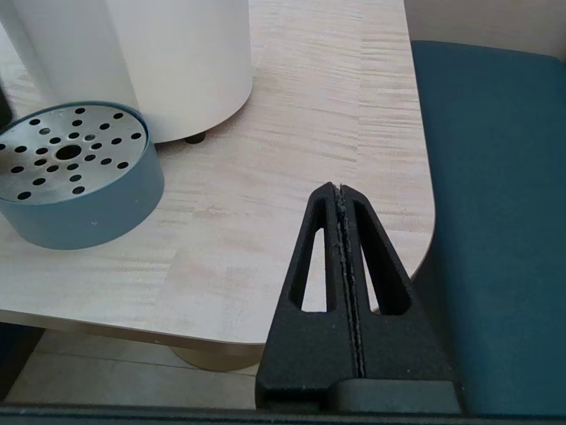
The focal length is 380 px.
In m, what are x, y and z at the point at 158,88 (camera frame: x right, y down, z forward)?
(-0.102, -0.102, 0.315)

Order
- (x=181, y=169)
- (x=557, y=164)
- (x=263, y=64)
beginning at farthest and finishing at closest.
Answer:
1. (x=557, y=164)
2. (x=263, y=64)
3. (x=181, y=169)

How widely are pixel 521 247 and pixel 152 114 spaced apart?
2.131 feet

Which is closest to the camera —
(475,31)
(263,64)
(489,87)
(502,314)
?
(263,64)

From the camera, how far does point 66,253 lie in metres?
0.29

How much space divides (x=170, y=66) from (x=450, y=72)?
993 mm

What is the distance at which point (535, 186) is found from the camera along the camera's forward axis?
2.483 ft

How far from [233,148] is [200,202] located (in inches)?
2.91

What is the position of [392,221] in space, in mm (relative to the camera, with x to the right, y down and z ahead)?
(87, 7, 301)

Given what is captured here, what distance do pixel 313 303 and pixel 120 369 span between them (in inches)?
39.51

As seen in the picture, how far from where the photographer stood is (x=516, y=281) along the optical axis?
2.012 ft

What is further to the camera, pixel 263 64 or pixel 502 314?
pixel 502 314

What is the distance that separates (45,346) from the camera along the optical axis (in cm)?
110.8

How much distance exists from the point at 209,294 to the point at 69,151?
0.16 metres

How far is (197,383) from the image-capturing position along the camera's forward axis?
40.14 inches

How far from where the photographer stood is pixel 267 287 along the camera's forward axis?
0.26 metres

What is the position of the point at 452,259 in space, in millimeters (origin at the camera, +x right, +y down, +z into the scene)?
(302, 84, 662)

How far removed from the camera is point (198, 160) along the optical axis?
0.35 meters

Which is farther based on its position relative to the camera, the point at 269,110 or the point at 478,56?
the point at 478,56

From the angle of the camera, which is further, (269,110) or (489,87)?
(489,87)

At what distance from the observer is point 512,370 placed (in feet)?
1.72

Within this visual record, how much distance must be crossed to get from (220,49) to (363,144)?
0.512ft

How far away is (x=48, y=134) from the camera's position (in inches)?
11.88
